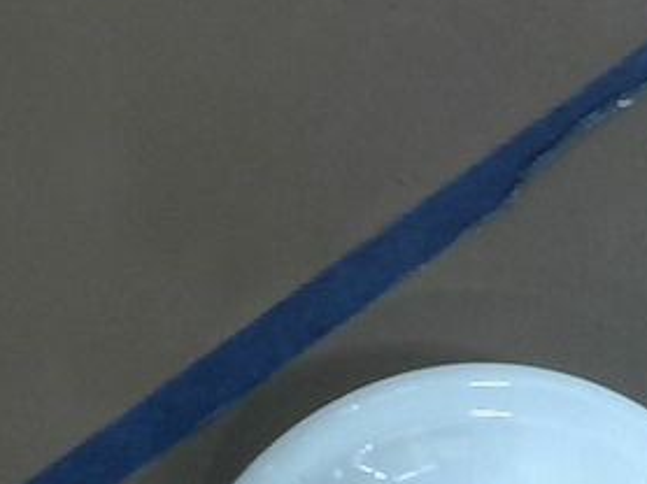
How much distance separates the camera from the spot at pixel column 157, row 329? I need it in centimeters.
about 19.1 cm
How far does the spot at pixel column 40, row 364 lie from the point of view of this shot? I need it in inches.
about 7.5 in
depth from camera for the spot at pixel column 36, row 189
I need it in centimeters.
about 19.0 cm
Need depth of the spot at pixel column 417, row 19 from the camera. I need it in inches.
about 7.4 in
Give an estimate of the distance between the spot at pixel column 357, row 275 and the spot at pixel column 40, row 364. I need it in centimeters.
about 5.6 cm
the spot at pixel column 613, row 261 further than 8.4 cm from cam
yes
